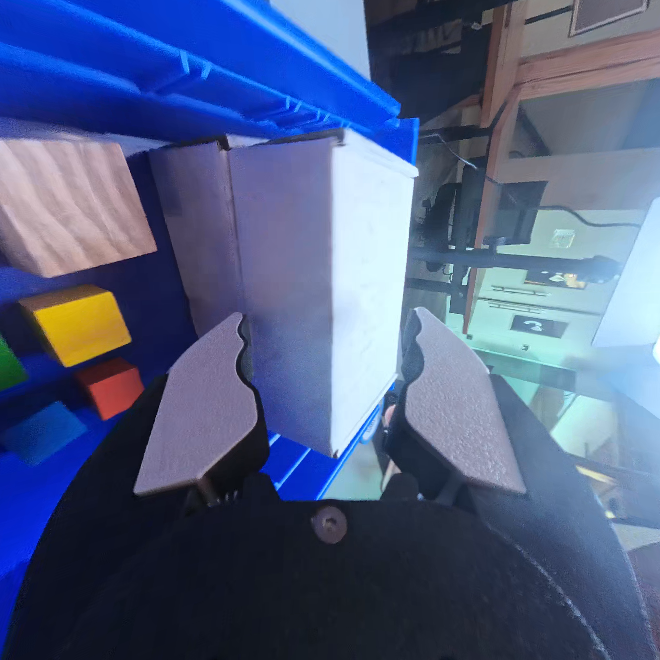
**Depth of the point at (x=246, y=271) from the viewer? Give it in millimeters. No need to be exact.**
approximately 138 mm

**The blue bin located at (x=214, y=64) vs the point at (x=648, y=199), which is nearer the lens?**
the blue bin located at (x=214, y=64)

**please estimate depth for the pale wooden block located at (x=67, y=203)
Give it in millimeters. No need to be exact.**
approximately 93 mm

**How much distance separates the camera from the point at (x=403, y=390)? Give it in millimeters. No need to be exact.**
approximately 84 mm

